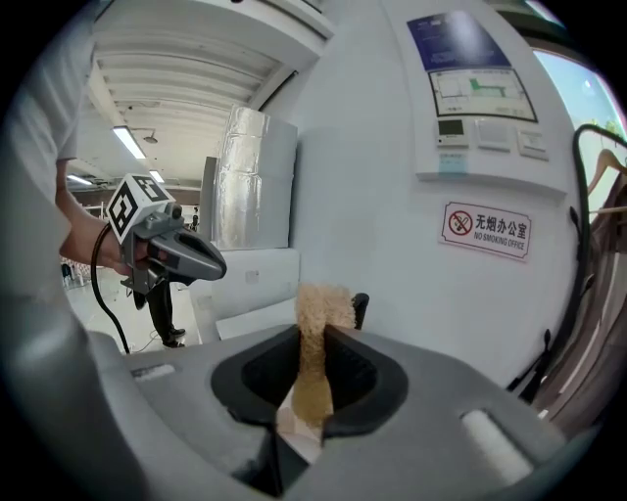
1. Camera distance of the sponge located at (319, 314), in mm?
101 mm
2. Is it the point at (403, 283) or the point at (331, 233) that's farther from the camera?
the point at (331, 233)
3. Determine whether the point at (358, 253) is positioned at a distance of less than 320 mm from the camera. (yes/no)
no
4. Can you estimate how far the sponge located at (319, 314) is from the point at (331, 233), in mm?
535 mm
5. If you stretched a string from the point at (177, 241) straight to the point at (311, 327), how long would it be, in mm?
203 mm
6. What's the 3D distance the point at (413, 146) to the point at (403, 283), in mm?
435 mm
7. From the camera's point of view, is the point at (309, 297) or the point at (177, 241) farther away?
the point at (177, 241)
8. Is the point at (413, 146) more than 270 mm from where the picture was taken? (yes/no)
yes
